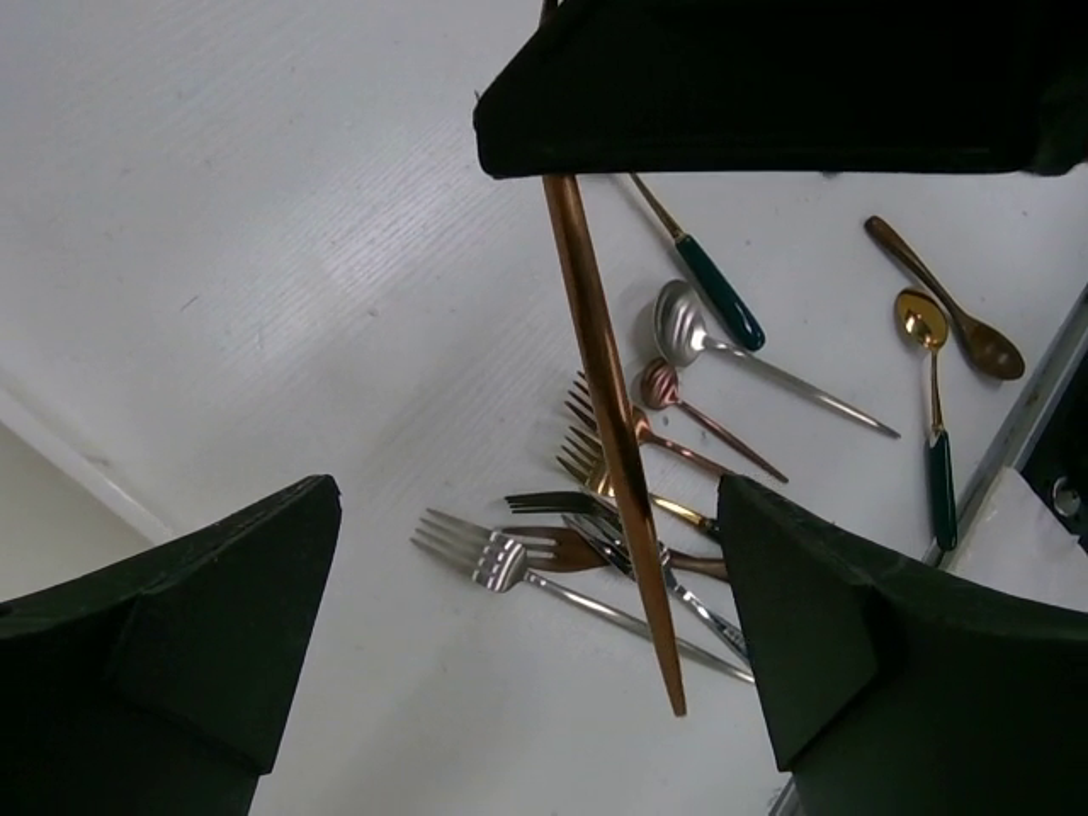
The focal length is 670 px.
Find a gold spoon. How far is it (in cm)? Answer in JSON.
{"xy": [923, 322], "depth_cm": 45.7}
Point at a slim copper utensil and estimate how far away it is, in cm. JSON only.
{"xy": [658, 383], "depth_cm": 37.4}
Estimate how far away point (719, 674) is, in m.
0.385
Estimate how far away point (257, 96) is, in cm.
31.9
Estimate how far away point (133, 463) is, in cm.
28.9
